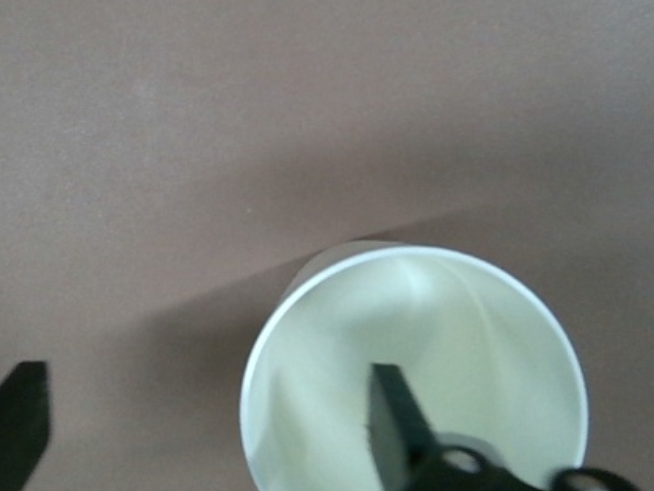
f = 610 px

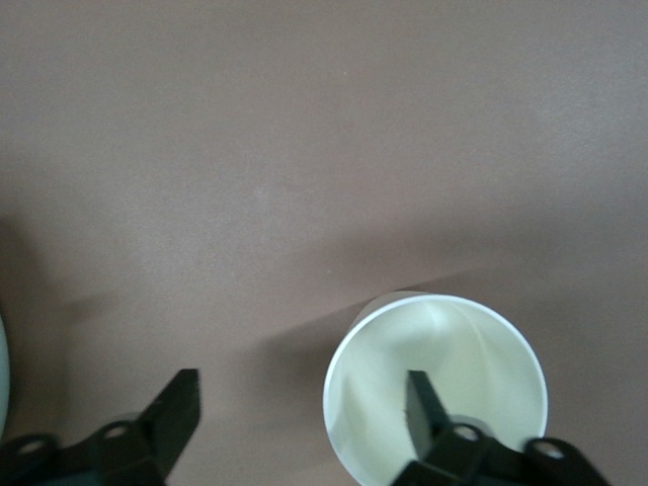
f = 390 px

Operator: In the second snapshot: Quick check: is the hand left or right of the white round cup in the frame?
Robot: left
